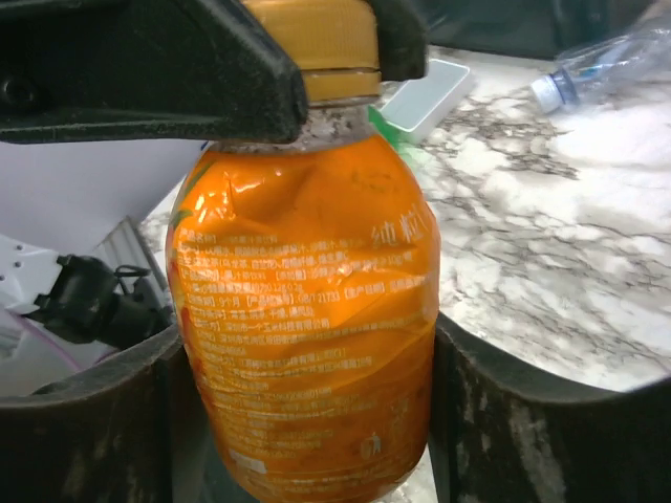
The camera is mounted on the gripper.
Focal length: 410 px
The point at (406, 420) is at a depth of 9.7 cm.
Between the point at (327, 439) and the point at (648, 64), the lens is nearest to the point at (327, 439).
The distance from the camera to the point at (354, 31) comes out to 7.7 cm.
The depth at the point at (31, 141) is 8.6 cm.
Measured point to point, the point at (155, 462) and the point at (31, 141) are 7.1 cm apart.
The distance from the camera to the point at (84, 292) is 44.9 cm.
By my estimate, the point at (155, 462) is 8.2 cm from the camera.
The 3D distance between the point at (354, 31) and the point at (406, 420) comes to 8.5 cm.
